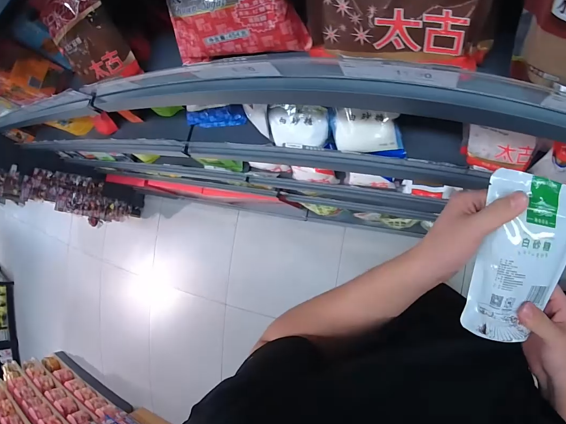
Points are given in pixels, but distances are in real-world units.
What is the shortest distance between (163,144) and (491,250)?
679 millimetres

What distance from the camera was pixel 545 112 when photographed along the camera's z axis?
209 mm

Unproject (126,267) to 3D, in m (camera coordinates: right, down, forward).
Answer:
(-1.122, 0.355, 2.073)

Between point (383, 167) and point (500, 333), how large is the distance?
0.330 m

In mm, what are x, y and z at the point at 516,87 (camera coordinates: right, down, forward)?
(189, -112, 210)

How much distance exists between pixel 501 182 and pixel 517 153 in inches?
7.88

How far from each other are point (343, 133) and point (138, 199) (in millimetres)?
1920

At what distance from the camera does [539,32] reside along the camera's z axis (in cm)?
15.0

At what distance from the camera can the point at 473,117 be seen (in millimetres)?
264

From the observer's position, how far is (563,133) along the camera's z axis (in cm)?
22.0

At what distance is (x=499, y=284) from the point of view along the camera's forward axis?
0.879 ft

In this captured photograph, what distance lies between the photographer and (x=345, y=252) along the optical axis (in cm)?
160.2

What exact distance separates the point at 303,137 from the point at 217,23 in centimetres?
28.8

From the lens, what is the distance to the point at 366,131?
0.500 meters

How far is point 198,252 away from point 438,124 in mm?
1688

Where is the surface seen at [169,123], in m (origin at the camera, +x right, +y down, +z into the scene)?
(-0.277, -0.202, 0.721)

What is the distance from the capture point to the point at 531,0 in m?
0.133

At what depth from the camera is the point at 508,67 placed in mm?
205
